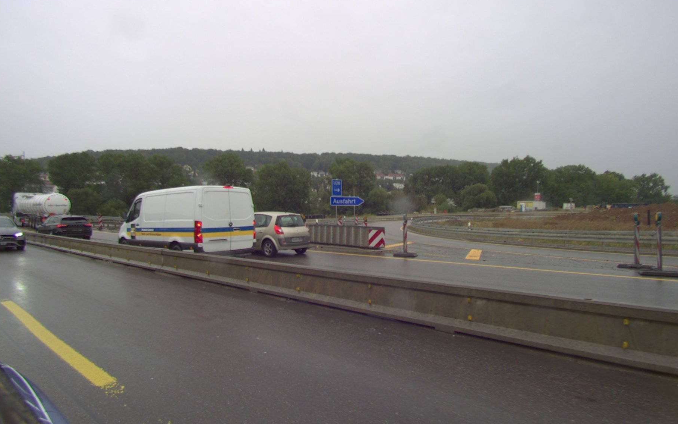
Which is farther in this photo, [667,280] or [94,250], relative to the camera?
[94,250]

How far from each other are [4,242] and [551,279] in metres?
21.2

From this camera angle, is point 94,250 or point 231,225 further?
point 94,250

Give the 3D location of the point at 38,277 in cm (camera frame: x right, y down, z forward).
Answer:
(-763, 161, 925)

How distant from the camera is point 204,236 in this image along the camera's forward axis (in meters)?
9.32

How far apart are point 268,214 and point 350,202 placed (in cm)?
1091

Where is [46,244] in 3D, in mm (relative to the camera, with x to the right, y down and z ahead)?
(-13785, 1506, 17196)

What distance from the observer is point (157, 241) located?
10.9 m

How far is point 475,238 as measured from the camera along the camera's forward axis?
1127 inches

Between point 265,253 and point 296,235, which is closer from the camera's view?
point 265,253

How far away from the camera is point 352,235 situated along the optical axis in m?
16.1

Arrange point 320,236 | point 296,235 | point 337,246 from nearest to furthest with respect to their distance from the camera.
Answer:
point 296,235
point 320,236
point 337,246

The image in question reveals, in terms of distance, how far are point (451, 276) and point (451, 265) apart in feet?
6.79

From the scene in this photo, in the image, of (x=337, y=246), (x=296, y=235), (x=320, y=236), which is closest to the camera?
(x=296, y=235)

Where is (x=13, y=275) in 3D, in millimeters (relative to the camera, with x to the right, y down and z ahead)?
(-8640, 1628, 9668)

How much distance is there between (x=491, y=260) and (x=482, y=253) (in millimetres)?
3345

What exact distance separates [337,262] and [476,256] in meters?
5.17

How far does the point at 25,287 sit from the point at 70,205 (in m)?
32.3

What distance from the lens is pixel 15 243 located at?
16.6 metres

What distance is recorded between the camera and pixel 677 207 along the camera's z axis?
6164 centimetres

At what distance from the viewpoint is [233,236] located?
9465mm

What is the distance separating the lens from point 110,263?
464 inches

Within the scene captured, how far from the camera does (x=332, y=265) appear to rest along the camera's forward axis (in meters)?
11.0
